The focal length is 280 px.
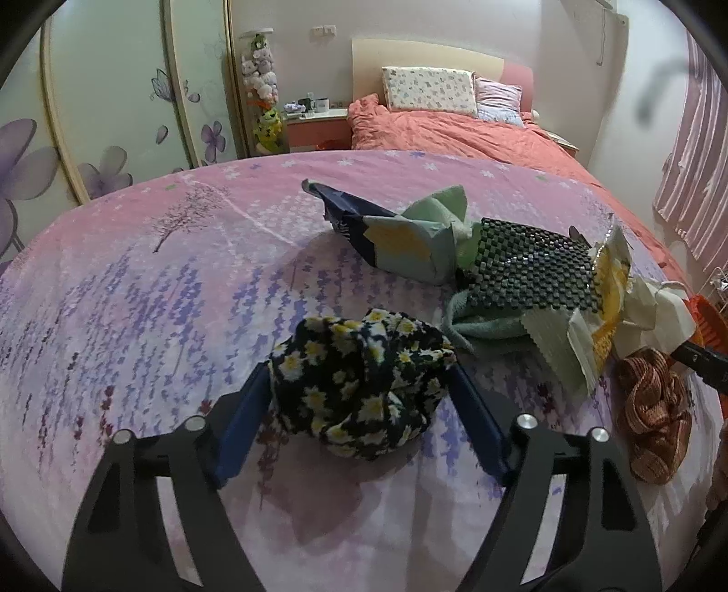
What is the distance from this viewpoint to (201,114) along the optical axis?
3.809ft

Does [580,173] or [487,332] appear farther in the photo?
[580,173]

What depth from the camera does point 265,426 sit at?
4.87 inches

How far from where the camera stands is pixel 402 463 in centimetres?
11.4

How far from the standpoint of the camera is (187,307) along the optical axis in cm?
17.3

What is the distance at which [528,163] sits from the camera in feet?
3.579

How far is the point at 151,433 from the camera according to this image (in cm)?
11.2

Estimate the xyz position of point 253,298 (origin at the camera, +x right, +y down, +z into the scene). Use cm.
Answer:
(-7.4, 0.0, 18.0)

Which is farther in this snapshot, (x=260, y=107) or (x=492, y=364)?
(x=260, y=107)

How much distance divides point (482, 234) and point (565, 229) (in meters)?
0.180

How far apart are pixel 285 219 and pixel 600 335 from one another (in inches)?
9.97

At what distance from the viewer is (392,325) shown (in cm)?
10.8

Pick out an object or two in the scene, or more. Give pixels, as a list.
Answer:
- brown woven ribbon (655, 410)

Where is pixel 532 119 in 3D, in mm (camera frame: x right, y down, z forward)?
(1400, -1473, 1642)

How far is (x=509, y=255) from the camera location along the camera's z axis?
5.85 inches

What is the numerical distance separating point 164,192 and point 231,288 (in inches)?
10.67

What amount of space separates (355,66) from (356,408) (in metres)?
2.170
